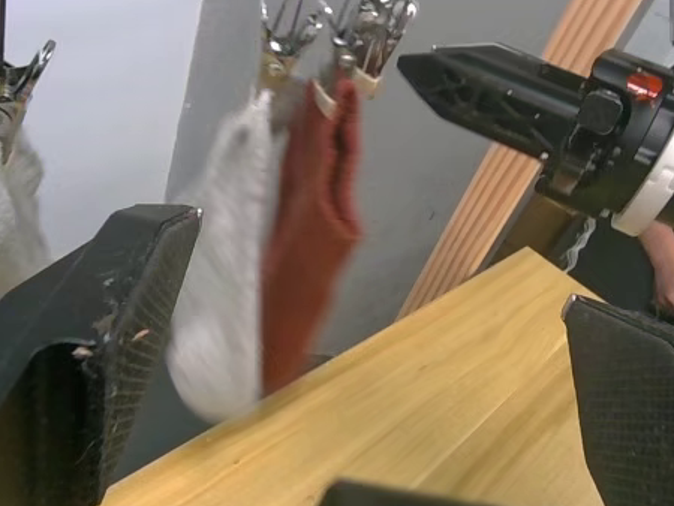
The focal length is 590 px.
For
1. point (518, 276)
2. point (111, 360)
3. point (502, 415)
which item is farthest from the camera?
point (518, 276)

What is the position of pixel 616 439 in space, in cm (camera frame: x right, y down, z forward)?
(4.2, 2.8, 8.8)

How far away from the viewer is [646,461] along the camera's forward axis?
80mm

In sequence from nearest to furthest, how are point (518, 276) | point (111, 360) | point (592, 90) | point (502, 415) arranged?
point (111, 360) < point (592, 90) < point (502, 415) < point (518, 276)

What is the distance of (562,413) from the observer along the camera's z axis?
0.464 m

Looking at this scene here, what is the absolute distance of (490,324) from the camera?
21.59 inches

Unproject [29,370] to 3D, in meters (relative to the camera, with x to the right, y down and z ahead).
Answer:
(-0.032, 0.012, 0.062)

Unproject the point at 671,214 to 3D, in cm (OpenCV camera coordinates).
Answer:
(12.8, -1.5, 22.3)

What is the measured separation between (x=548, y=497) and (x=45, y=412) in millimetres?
409

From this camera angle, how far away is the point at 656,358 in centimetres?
8.2

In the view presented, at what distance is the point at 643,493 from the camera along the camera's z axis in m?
0.080

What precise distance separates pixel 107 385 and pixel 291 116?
0.196 meters

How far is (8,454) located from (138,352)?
1.8 cm

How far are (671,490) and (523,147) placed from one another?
17.4 cm

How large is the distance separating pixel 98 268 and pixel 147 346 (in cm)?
1.2

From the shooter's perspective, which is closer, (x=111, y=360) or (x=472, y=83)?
(x=111, y=360)

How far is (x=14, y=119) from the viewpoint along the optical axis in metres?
0.159

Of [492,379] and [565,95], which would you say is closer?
[565,95]

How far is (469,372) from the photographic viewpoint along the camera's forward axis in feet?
1.606

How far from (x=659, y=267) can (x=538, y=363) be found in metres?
0.527

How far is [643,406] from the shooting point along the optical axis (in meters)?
0.083

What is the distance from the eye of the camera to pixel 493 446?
1.411 ft

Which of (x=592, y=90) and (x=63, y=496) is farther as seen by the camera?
(x=592, y=90)
